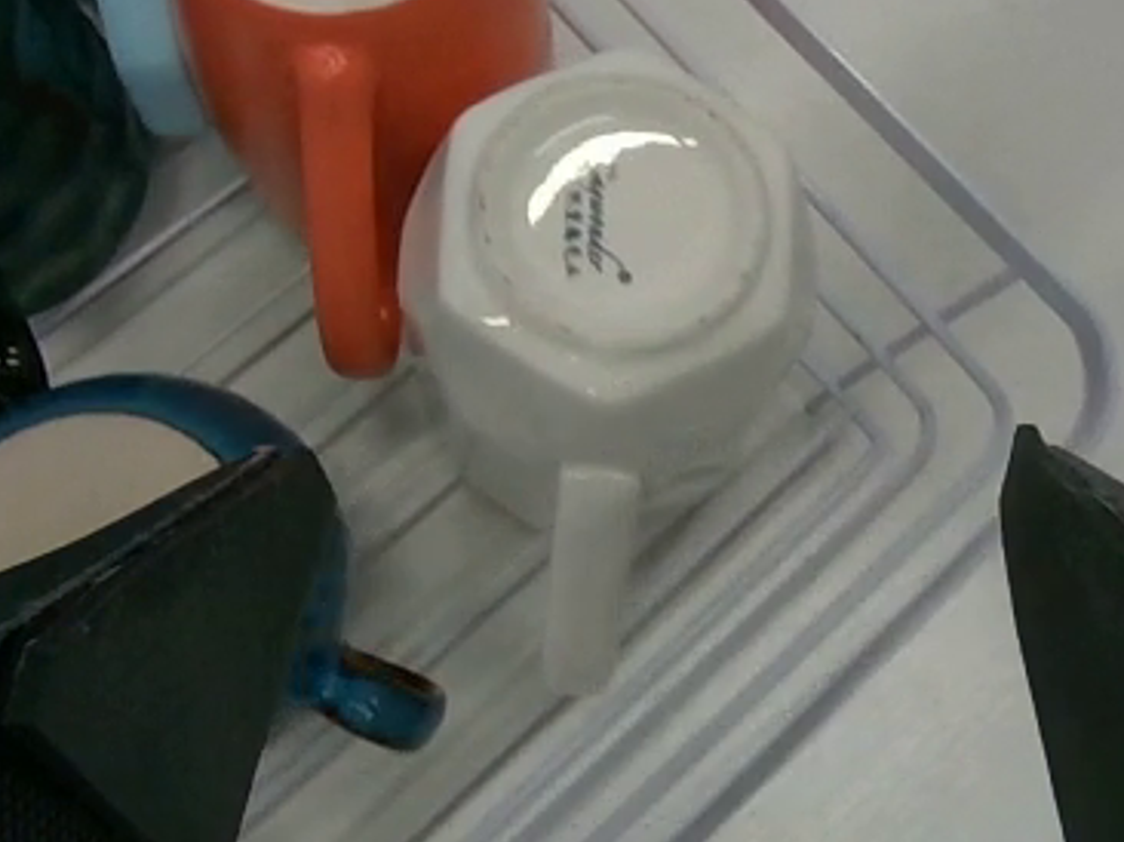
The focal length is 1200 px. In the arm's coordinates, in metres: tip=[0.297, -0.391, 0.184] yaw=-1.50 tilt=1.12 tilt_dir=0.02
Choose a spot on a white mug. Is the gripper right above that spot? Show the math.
White mug: pixel (609, 268)
Spot straight below the gripper: (616, 588)
Error right in the picture ≈ -0.005 m
Error up in the picture ≈ 0.047 m
Picture right, in the arm's axes = (cos(yaw), sin(yaw)) = (cos(-1.50), sin(-1.50)) = (0.071, -0.997)
Picture up, in the arm's axes = (-sin(yaw), cos(yaw)) = (0.997, 0.071)
Move = error right × picture right + error up × picture up = -0.005 × (0.071, -0.997) + 0.047 × (0.997, 0.071) = (0.047, 0.008) m
Goal = tip + move = (0.297, -0.391) + (0.047, 0.008) = (0.344, -0.383) m
Distance to move = √(0.047² + 0.008²) = 0.048 m
Lined up (within 0.02 m)? 0.048 ≥ 0.02, so no
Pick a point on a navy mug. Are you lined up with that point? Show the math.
Navy mug: pixel (102, 447)
Spot straight below the gripper: (616, 588)
Error right in the picture ≈ -0.096 m
Error up in the picture ≈ 0.026 m
Picture right, in the arm's axes = (cos(yaw), sin(yaw)) = (cos(-1.50), sin(-1.50)) = (0.071, -0.997)
Picture up, in the arm's axes = (-sin(yaw), cos(yaw)) = (0.997, 0.071)
Move = error right × picture right + error up × picture up = -0.096 × (0.071, -0.997) + 0.026 × (0.997, 0.071) = (0.019, 0.098) m
Goal = tip + move = (0.297, -0.391) + (0.019, 0.098) = (0.316, -0.293) m
Distance to move = √(0.019² + 0.098²) = 0.100 m
Lined up (within 0.02 m)? 0.100 ≥ 0.02, so no
